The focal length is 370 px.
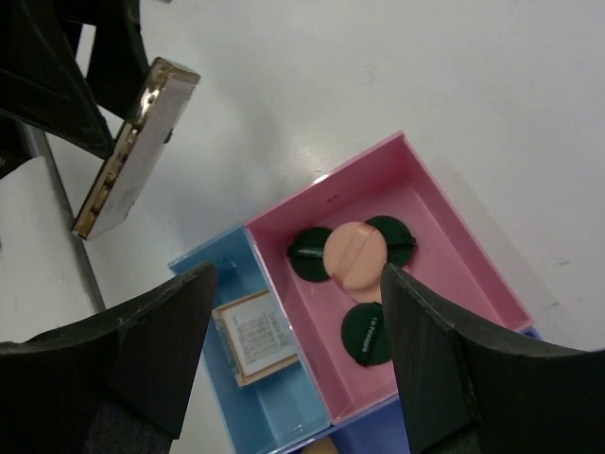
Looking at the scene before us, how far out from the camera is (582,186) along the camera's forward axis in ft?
1.039

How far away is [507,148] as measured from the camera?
0.342 meters

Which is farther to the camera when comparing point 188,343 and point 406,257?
point 406,257

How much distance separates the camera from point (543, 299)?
30.1 centimetres

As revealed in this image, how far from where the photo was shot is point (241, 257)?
0.356 meters

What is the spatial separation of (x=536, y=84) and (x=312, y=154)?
227 mm

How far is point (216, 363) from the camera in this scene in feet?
0.970

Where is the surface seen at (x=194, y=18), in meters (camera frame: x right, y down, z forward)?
(-0.157, -0.277, 0.495)

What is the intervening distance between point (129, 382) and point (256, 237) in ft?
0.751

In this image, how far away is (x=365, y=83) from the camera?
40.0cm

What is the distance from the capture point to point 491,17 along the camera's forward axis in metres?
0.385

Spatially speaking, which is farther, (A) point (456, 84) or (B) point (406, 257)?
(A) point (456, 84)

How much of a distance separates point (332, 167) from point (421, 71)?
0.457ft

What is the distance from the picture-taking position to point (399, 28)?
1.342 feet

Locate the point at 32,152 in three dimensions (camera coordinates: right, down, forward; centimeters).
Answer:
(-37.7, -9.7, 49.6)

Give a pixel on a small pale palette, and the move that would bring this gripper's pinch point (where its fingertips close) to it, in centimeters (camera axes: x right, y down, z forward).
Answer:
(248, 335), offset (-4.8, 7.6, 16.9)

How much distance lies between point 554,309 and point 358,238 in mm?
167

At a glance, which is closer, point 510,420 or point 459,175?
point 510,420
